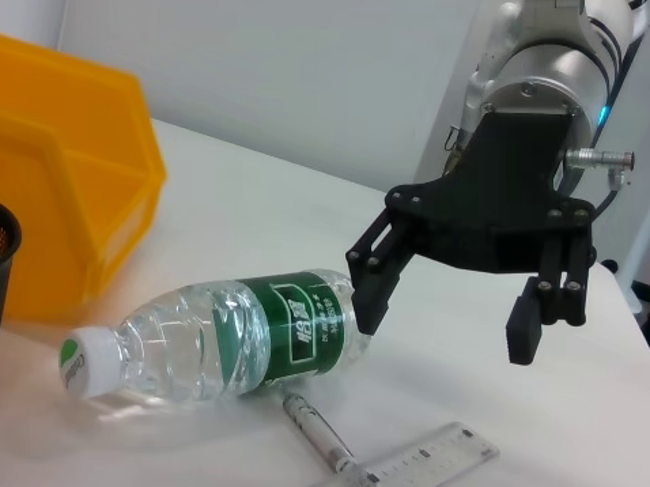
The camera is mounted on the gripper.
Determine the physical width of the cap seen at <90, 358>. 3.0 centimetres
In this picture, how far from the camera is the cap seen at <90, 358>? 37.6 centimetres
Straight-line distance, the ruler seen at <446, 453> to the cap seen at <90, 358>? 20.5 centimetres
